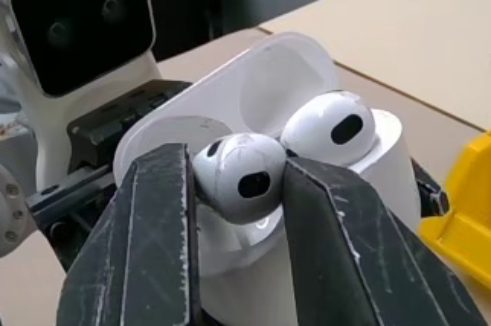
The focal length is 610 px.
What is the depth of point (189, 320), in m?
0.058
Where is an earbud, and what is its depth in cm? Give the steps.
Location: (240, 168)
Edges: (229, 135), (257, 219)
Size in the image = √((257 - 229)² + (219 - 135)²) = 89 px
True size ≈ 1.4 cm
Depth = focal length · true size / size in the image = 610 · 1.4 / 89 = 9.6 cm
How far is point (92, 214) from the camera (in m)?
0.191
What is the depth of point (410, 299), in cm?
6.3
